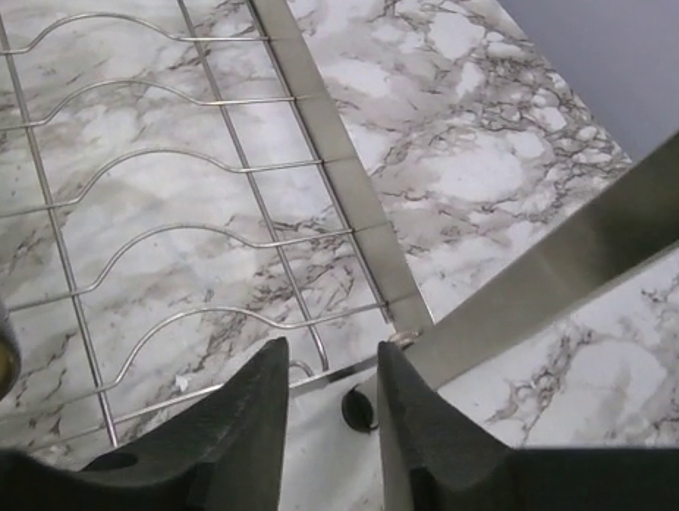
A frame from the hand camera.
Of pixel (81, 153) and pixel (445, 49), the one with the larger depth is pixel (445, 49).
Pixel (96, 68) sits 32 centimeters from the camera.
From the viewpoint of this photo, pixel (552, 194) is 40 centimeters away.
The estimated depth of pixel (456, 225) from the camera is 35 centimeters.
